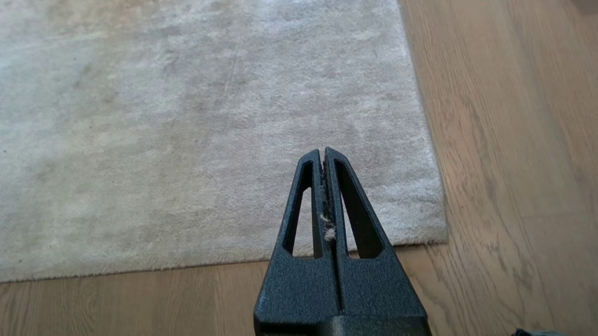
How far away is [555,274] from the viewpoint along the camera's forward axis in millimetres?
603

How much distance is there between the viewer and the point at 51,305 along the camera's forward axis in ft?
2.22

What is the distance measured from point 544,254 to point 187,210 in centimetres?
72.8

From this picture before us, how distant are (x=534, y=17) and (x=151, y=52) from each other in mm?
994

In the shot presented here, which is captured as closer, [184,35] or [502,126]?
[502,126]

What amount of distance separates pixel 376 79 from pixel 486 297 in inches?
20.43

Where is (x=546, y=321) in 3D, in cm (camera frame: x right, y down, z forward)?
(44.5, 27.6, 57.6)

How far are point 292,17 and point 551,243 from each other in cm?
79.4

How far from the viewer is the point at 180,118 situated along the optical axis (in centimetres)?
80.0

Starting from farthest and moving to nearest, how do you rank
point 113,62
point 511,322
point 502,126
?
1. point 113,62
2. point 502,126
3. point 511,322

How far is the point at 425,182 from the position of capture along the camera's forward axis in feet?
2.21

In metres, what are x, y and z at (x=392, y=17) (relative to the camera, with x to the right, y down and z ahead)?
(0.242, -0.393, 0.853)

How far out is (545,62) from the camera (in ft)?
2.52

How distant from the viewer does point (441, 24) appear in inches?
32.90

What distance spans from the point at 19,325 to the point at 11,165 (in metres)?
0.39

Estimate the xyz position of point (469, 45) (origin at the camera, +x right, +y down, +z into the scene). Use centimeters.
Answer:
(42.0, -30.2, 80.6)

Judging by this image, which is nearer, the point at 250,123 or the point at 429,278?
the point at 429,278

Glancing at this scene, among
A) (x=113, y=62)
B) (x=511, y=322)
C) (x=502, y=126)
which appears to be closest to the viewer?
(x=511, y=322)

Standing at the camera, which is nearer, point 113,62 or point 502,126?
point 502,126

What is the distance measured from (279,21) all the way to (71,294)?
827 mm

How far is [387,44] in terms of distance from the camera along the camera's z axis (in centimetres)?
82.2

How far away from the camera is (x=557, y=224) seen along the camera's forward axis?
0.64 m

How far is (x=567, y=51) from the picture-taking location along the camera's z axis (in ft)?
2.54
